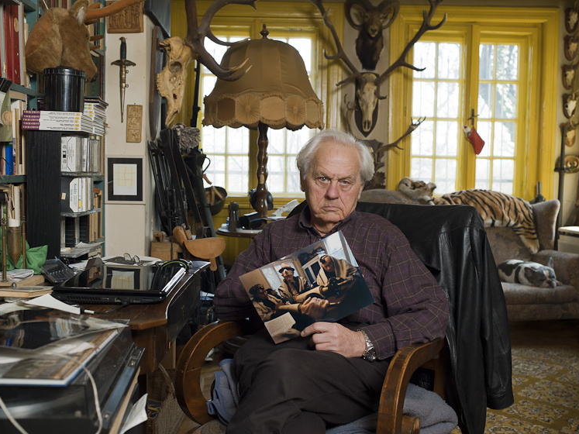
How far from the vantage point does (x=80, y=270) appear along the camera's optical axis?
196 centimetres

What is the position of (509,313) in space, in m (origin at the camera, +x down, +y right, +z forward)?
(0.69, 1.57, 3.76)

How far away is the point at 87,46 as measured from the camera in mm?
2396

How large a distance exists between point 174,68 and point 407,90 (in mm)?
2731

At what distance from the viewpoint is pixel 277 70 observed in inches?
120

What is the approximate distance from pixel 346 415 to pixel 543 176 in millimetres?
4599

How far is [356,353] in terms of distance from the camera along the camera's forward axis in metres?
1.43

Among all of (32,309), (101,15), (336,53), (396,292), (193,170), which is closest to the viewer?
(32,309)

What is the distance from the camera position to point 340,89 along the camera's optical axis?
5107mm

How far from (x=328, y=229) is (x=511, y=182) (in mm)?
4203

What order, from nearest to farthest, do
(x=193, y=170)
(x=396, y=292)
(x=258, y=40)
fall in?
(x=396, y=292)
(x=258, y=40)
(x=193, y=170)

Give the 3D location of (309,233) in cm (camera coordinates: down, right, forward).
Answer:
(6, 7, 176)

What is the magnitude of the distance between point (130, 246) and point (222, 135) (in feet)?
7.66

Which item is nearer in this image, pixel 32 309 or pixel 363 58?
pixel 32 309

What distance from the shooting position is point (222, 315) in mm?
1646

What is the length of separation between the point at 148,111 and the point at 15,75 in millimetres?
1098

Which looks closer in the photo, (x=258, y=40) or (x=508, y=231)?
(x=258, y=40)

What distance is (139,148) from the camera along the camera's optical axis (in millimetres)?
3107

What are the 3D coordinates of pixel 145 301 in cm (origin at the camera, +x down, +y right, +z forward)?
(22, -38, 140)

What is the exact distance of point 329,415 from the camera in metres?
1.34

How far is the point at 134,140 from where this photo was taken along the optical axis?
3094 millimetres

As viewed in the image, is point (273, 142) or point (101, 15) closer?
point (101, 15)

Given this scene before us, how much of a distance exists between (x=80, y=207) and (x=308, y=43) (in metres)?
3.37
